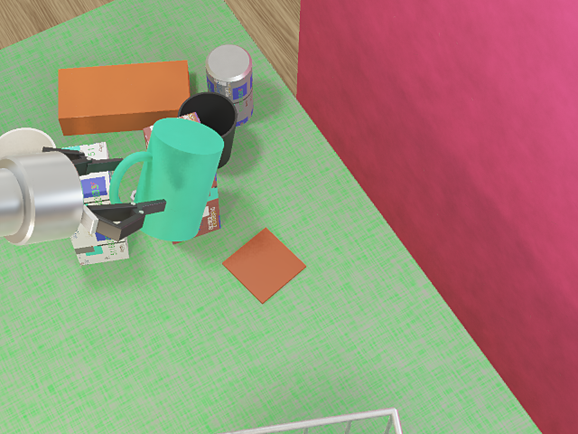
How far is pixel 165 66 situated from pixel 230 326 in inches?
16.31

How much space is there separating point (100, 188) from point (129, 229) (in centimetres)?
30.2

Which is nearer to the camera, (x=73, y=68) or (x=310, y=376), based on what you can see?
(x=310, y=376)

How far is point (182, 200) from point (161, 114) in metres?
0.468

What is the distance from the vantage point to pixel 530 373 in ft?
5.828

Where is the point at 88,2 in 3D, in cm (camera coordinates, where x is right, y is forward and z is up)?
(-50.6, 253.9, 54.0)

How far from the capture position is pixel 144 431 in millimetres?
1285

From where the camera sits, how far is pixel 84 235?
132.4 centimetres

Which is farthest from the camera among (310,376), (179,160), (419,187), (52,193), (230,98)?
(419,187)

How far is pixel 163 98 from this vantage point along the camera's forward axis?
58.16 inches

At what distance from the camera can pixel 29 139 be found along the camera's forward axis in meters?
1.385

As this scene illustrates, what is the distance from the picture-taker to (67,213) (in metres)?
0.930

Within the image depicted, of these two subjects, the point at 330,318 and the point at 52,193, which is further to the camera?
the point at 330,318

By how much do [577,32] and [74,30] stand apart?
791 mm

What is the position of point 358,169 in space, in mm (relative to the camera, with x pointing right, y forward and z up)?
(143, 2063, 97)

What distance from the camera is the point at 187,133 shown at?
1040 millimetres

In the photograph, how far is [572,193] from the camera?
137.9 centimetres
